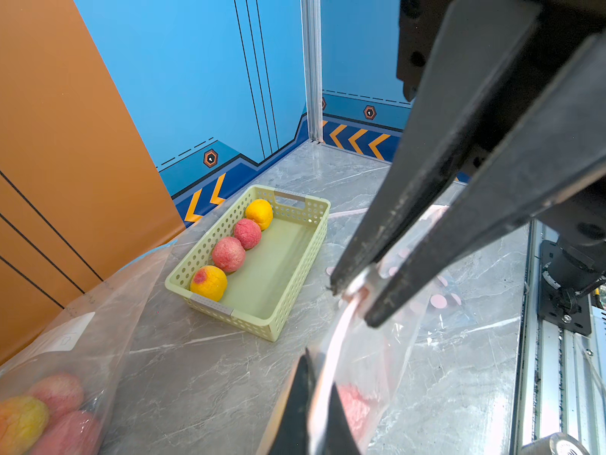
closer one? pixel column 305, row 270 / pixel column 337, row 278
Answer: pixel column 337, row 278
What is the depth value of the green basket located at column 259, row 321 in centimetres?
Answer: about 38.4 centimeters
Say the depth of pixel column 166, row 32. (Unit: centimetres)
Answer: about 50.8 centimeters
